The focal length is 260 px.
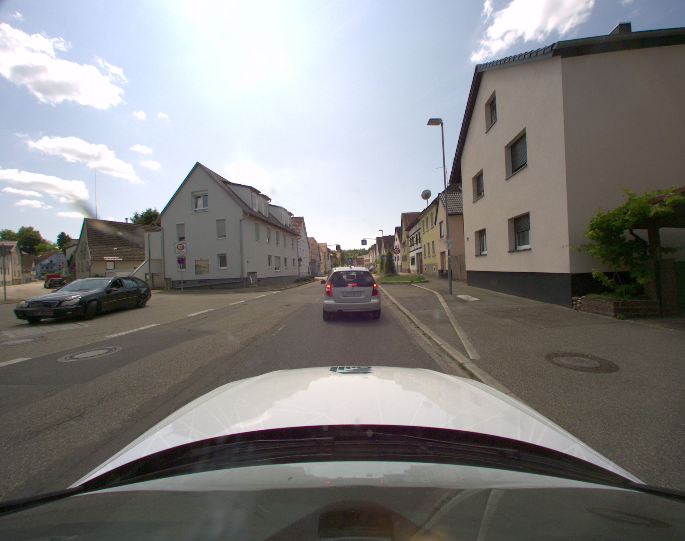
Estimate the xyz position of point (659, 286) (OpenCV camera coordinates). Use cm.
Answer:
(691, 39, 568)

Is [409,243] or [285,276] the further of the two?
[409,243]

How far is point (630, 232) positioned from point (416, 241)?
96.0ft

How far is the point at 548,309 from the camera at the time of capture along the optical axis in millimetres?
6925

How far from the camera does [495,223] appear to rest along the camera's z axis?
436 inches

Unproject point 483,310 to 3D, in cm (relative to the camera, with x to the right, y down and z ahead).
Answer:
(403, 121, 759)

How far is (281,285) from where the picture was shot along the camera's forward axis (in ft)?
81.9

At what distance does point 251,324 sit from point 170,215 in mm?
22520

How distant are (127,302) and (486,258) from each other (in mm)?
15820

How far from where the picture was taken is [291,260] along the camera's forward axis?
34.6 metres

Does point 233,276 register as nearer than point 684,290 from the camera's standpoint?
No

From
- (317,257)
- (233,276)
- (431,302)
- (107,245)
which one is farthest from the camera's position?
(317,257)

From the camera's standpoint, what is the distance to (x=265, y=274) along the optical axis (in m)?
26.0

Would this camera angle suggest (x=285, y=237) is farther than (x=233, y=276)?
Yes

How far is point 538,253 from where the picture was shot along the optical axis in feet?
26.9

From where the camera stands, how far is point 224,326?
687 centimetres

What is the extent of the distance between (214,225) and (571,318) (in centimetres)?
2433

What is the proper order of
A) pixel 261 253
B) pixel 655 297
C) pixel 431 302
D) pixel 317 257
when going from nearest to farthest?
pixel 655 297
pixel 431 302
pixel 261 253
pixel 317 257

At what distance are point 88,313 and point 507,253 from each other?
15.2 metres

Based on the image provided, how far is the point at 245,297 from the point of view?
15.2 metres

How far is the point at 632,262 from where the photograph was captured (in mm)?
6667

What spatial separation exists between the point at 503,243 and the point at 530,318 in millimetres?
5173

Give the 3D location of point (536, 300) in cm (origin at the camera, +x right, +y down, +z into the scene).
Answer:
(616, 102, 833)
